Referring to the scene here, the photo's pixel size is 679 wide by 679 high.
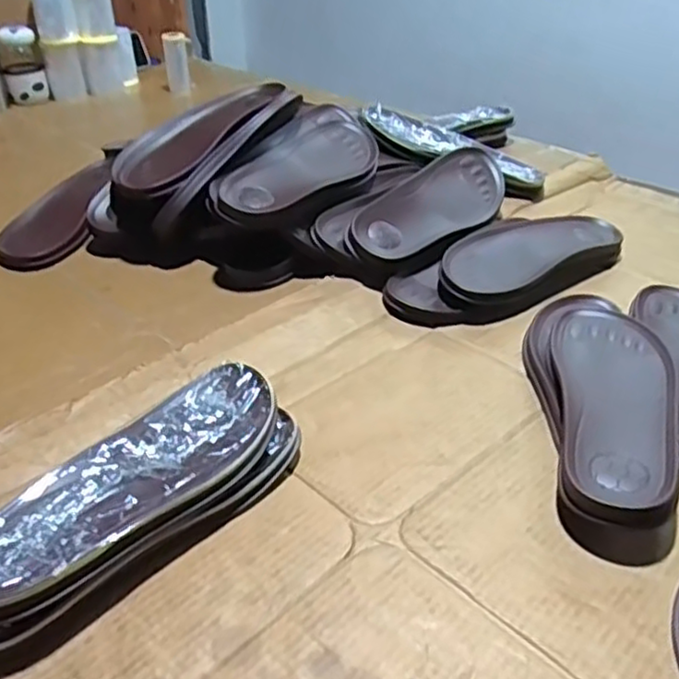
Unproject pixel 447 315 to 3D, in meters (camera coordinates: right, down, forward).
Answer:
(0.109, -0.024, 0.700)

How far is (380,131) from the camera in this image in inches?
34.71

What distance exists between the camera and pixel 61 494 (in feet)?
1.460

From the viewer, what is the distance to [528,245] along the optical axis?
2.465ft

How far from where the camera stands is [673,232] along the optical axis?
0.877m

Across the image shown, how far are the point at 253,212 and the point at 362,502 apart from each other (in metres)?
0.340

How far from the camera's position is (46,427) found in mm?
536

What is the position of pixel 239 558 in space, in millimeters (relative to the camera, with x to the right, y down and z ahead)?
(-65, 142, 451)

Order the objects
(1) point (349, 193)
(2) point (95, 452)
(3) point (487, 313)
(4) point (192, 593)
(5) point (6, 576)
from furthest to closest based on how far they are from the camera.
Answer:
1. (1) point (349, 193)
2. (3) point (487, 313)
3. (2) point (95, 452)
4. (4) point (192, 593)
5. (5) point (6, 576)

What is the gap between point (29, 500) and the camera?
0.440 metres

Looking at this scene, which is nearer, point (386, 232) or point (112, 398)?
point (112, 398)

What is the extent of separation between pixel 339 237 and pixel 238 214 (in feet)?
0.372

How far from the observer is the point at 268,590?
43.2cm

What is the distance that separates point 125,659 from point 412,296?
44.1 centimetres

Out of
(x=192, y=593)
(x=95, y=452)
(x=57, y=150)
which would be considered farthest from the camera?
(x=57, y=150)

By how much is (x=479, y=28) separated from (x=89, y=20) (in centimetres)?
168.9

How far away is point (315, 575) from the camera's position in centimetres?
44.2

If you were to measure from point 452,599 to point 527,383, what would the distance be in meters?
0.249

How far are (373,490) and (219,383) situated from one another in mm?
148

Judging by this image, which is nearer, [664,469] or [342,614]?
[342,614]

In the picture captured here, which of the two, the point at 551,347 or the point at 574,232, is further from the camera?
the point at 574,232

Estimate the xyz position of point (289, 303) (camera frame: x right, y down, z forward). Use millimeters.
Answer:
(-50, -36, 693)

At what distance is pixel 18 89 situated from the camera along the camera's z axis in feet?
4.234
